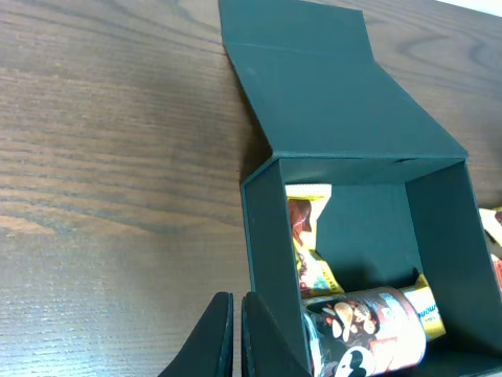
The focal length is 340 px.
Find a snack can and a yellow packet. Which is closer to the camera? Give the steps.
Snack can: pixel (366, 336), depth ≈ 24.8 cm
Yellow packet: pixel (417, 293), depth ≈ 32.3 cm
Comparison: 24.8 < 32.3
Closer: snack can
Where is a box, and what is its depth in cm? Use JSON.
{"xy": [355, 139], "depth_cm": 29.2}
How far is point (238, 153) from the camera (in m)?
0.338
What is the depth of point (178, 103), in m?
0.332
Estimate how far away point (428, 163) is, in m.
0.321
